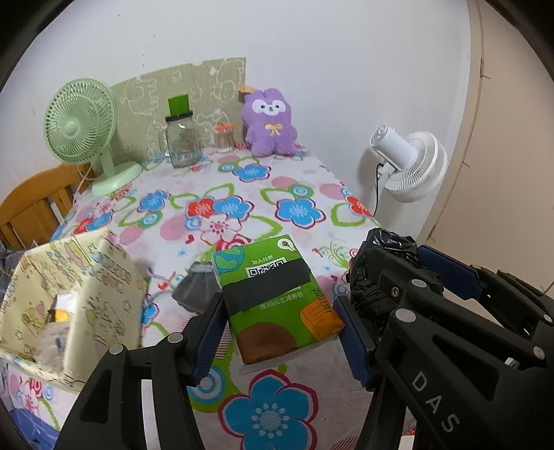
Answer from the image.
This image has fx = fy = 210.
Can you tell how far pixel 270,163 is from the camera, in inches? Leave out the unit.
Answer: 19.2
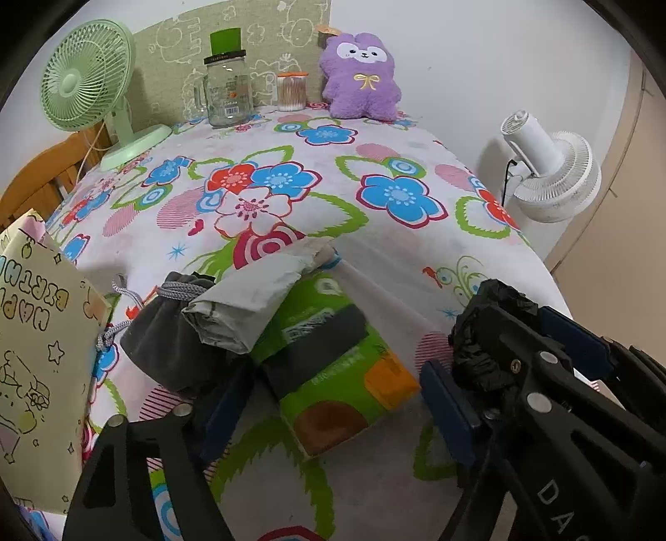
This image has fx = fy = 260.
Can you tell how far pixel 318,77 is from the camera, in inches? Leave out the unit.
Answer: 15.6
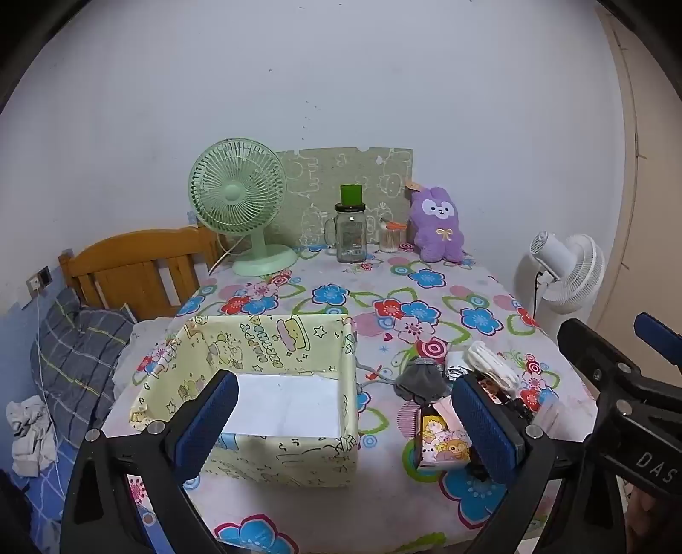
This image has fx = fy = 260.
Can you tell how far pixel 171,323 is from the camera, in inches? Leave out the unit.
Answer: 17.3
